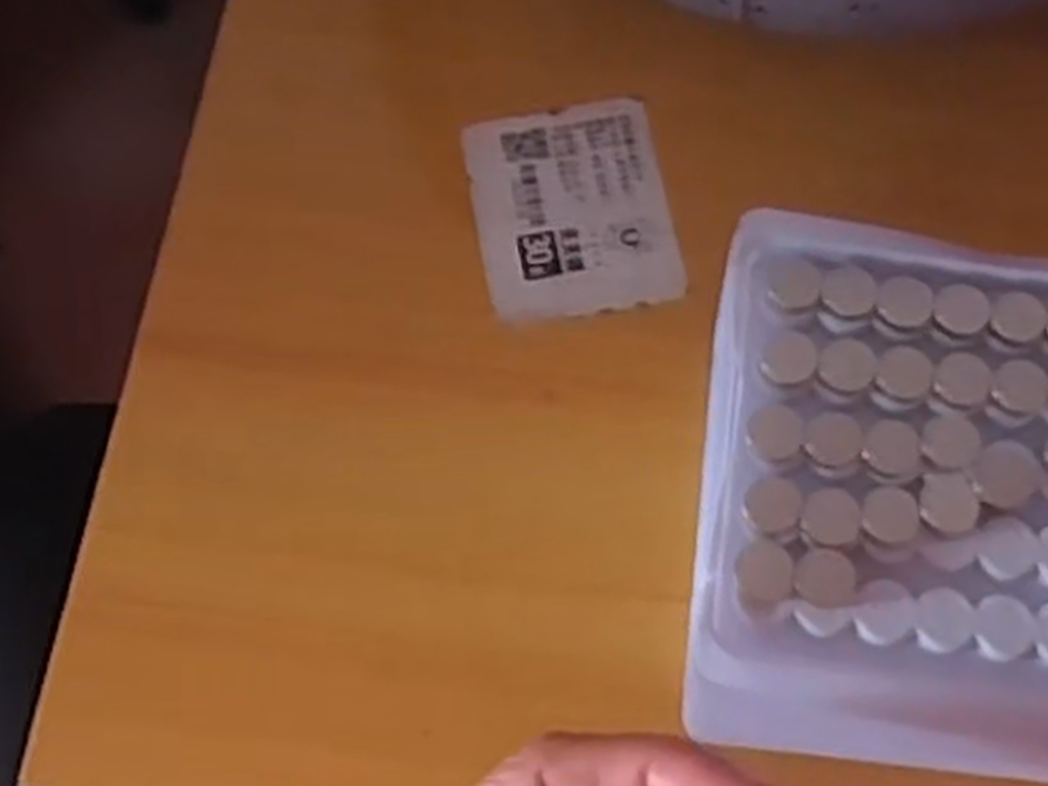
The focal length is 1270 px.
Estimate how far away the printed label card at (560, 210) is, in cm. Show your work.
Edges: (556, 111), (591, 314)
Physical size ≈ 5.3 cm
Apparent size = sqrt((591 - 556)^2 + (314 - 111)^2) = 206 px
Depth = focal length * physical size / apparent size = 1270 * 5.3 / 206 = 32.7 cm
